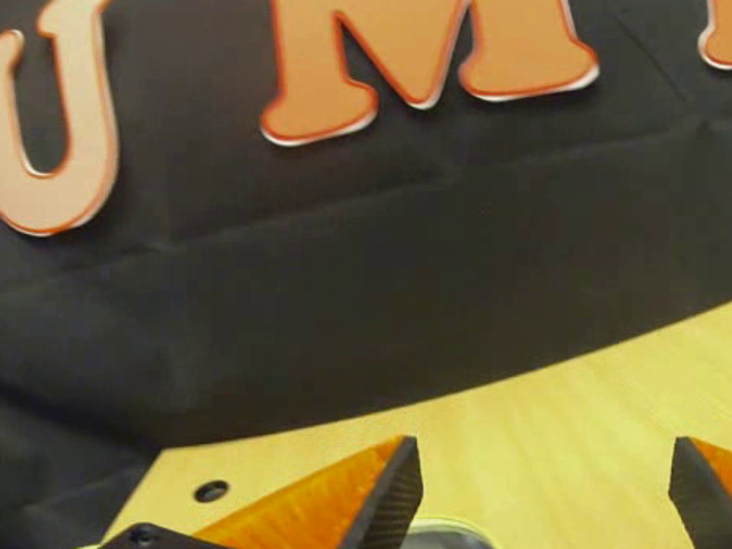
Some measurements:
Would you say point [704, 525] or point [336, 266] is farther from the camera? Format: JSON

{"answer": "point [336, 266]"}

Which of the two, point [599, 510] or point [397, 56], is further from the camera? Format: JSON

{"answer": "point [397, 56]"}

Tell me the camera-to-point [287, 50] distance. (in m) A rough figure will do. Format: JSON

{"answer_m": 0.49}

